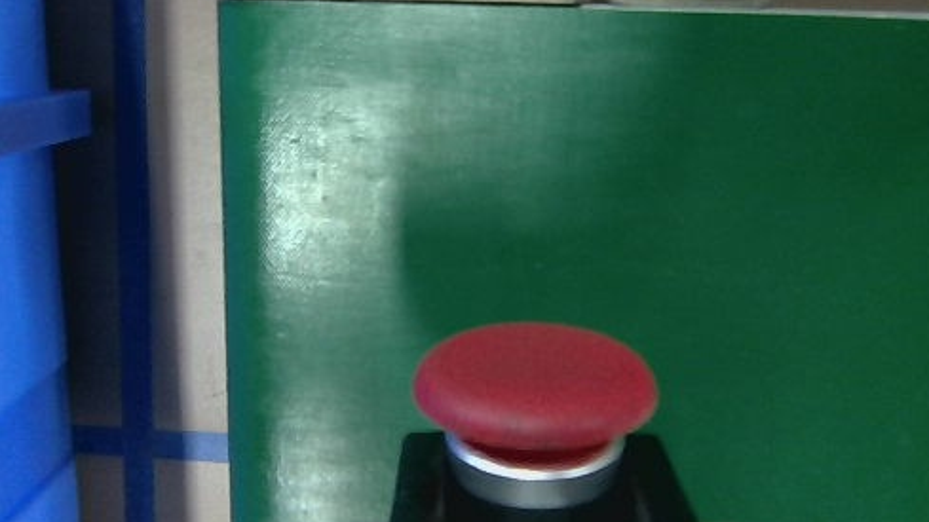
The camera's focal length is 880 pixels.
### Tell me how long the red button at (x=536, y=393) is, end to end.
[1] 14.0 cm
[2] 7.2 cm
[3] 3.7 cm
[3] 3.7 cm

### Estimate depth: the red button at (x=536, y=393).
[1] 13.2 cm
[2] 22.6 cm
[1] 13.2 cm

